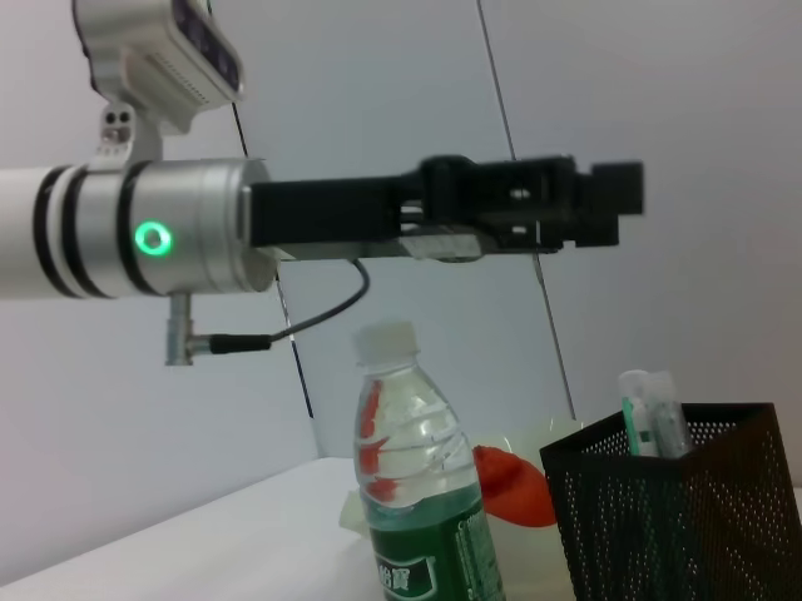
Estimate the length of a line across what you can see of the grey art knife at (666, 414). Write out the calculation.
Real size ≈ 1.5 cm
Opposite edges: (649, 420), (682, 410)
Size in the image = √((682 − 649)² + (420 − 410)²) = 34 px
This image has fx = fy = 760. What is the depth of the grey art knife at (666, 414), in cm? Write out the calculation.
Distance = focal length × real size ÷ size in the image = 760 × 1.5 ÷ 34 = 33.5 cm
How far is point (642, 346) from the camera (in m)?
0.580
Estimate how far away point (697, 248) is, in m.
0.532
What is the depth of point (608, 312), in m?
0.595
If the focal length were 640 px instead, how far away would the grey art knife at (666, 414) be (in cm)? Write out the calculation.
Distance = focal length × real size ÷ size in the image = 640 × 1.5 ÷ 34 = 28.2 cm
